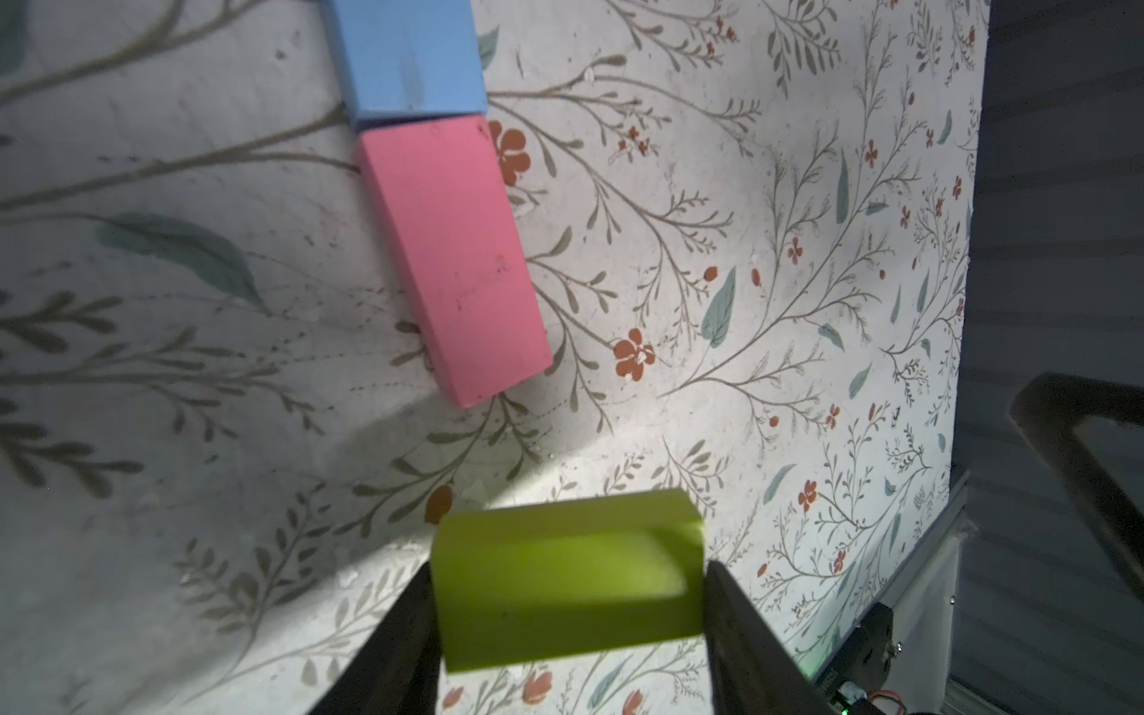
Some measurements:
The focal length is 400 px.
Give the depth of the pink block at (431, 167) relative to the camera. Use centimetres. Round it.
9 centimetres.

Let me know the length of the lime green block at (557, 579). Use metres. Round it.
0.06 metres.

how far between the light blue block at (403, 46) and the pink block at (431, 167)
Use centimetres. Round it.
2 centimetres.

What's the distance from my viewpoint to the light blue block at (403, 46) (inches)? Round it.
3 inches.

